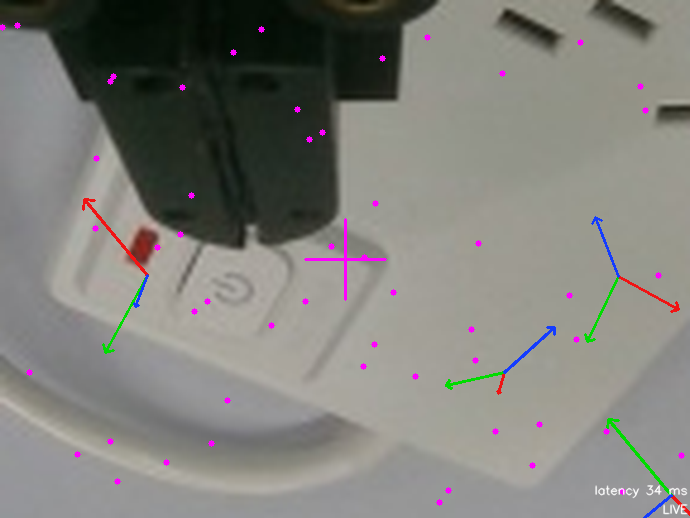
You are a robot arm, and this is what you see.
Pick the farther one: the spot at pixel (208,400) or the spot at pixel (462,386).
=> spot at pixel (208,400)
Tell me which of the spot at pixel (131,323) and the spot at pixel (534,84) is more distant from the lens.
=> spot at pixel (131,323)
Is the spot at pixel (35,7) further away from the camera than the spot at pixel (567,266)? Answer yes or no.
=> No
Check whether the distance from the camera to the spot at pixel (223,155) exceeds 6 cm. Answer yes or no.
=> Yes
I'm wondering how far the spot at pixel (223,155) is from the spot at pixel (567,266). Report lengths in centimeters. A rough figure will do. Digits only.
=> 7
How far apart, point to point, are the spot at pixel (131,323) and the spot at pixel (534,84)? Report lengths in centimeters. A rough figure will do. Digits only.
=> 7
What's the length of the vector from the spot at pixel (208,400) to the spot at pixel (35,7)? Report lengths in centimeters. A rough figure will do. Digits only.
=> 13
